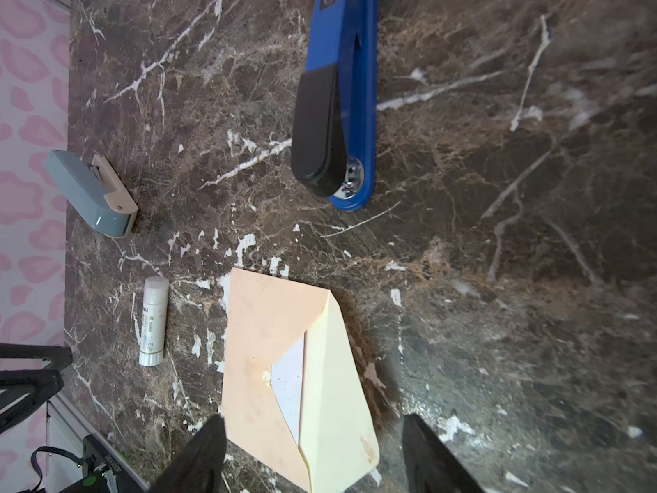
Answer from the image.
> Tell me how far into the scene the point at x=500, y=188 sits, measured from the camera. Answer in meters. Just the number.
0.162
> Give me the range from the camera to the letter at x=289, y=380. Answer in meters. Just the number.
0.233
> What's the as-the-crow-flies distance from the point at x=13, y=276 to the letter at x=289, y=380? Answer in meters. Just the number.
0.634
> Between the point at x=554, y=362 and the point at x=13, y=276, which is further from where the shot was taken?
point at x=13, y=276
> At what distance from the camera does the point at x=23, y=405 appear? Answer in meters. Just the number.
0.176
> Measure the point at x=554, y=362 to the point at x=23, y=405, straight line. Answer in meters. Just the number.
0.331
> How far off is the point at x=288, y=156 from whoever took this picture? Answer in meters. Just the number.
0.235
